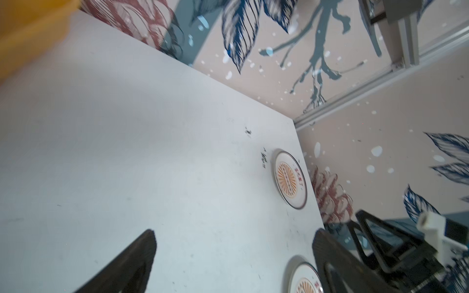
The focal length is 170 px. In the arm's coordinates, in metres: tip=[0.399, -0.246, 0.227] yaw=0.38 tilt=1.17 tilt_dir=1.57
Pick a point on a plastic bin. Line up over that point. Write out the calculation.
Plastic bin: at (43, 21)
Spot straight below the gripper: (130, 248)
Error right in the picture ≈ -0.175 m
Error up in the picture ≈ 0.210 m
Picture right, in the arm's axes = (cos(yaw), sin(yaw)) = (cos(0.38), sin(0.38)) = (0.929, 0.371)
Picture up, in the arm's axes = (-sin(yaw), cos(yaw)) = (-0.371, 0.929)
Move = error right × picture right + error up × picture up = -0.175 × (0.929, 0.371) + 0.210 × (-0.371, 0.929) = (-0.240, 0.130) m
New position = tip + move = (0.399, -0.246) + (-0.240, 0.130) = (0.159, -0.116) m
Distance to move = √((-0.240)² + 0.130²) = 0.273 m
Lined up before moving (within 0.02 m)? 0.273 ≥ 0.02, so no
